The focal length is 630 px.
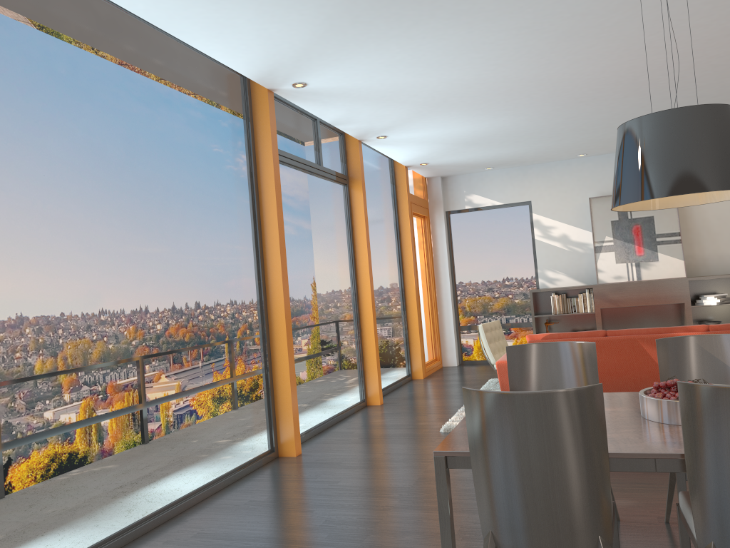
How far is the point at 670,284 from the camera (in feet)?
28.9

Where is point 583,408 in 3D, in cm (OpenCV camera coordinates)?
(71, 46, 206)

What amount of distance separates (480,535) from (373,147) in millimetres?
5515

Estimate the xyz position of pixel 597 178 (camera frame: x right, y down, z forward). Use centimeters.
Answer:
(360, -140, 980)

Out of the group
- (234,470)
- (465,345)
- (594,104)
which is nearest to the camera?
(234,470)

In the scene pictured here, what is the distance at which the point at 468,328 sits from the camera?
1052 centimetres

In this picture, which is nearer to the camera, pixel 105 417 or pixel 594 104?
pixel 105 417

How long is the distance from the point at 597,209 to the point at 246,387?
263 inches

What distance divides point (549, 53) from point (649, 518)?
3561 mm

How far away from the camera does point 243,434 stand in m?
4.96

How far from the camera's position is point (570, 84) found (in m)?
6.04

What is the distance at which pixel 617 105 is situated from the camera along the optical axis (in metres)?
6.96

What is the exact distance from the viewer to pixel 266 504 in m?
4.14

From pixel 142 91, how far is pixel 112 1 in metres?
0.63

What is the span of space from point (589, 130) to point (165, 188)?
5787 mm

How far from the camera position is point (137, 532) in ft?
12.2

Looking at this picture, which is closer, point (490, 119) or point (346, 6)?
point (346, 6)

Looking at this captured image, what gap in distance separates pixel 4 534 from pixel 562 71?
17.4ft

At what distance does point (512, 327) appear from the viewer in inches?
404

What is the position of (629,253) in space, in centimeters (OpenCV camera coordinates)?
(391, -22, 936)

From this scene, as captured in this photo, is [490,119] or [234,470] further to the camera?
[490,119]

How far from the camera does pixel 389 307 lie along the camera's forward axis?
8.70m

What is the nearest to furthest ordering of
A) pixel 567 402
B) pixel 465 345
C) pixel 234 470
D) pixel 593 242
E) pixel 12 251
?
pixel 567 402
pixel 12 251
pixel 234 470
pixel 593 242
pixel 465 345
